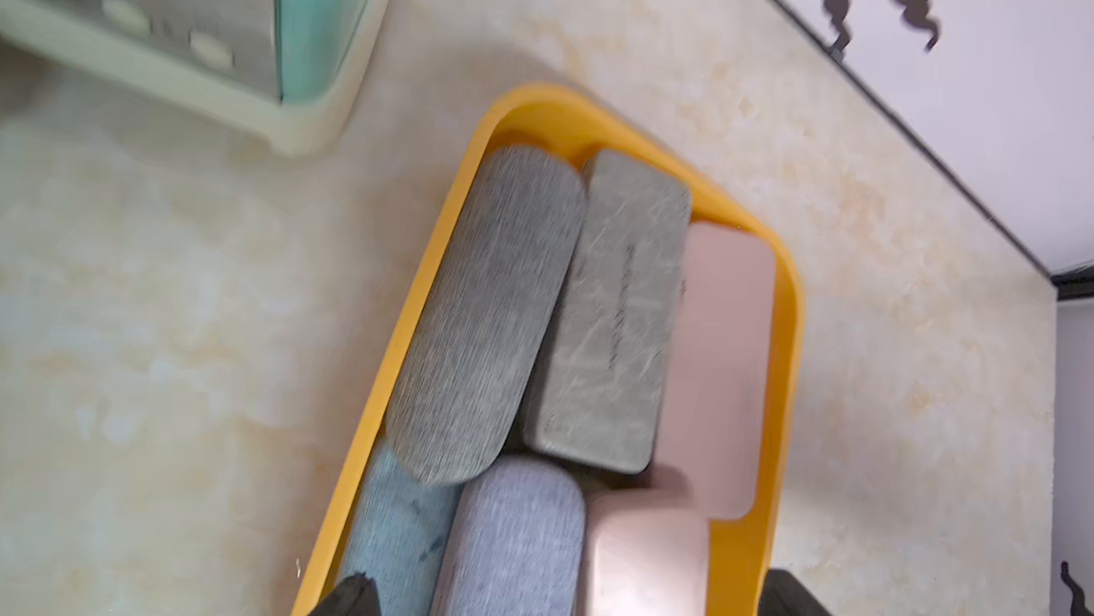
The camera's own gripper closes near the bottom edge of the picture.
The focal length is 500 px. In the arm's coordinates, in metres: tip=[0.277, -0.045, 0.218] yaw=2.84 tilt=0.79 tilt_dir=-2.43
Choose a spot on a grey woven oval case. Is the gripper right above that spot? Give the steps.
Grey woven oval case: pixel (482, 325)
Going straight down, the gripper lands at: (395, 495)
Error right in the picture ≈ 0.027 m
Error up in the picture ≈ 0.072 m
Picture right, in the arm's axes = (cos(yaw), sin(yaw)) = (cos(2.84), sin(2.84)) = (-0.955, 0.297)
Picture up, in the arm's axes = (-sin(yaw), cos(yaw)) = (-0.297, -0.955)
Move = error right × picture right + error up × picture up = 0.027 × (-0.955, 0.297) + 0.072 × (-0.297, -0.955) = (-0.047, -0.061) m
Target = tip + move = (0.277, -0.045) + (-0.047, -0.061) = (0.230, -0.106) m
Length of the move = √((-0.047)² + (-0.061)²) = 0.077 m
Lined up (within 0.02 m)? 0.077 ≥ 0.02, so no
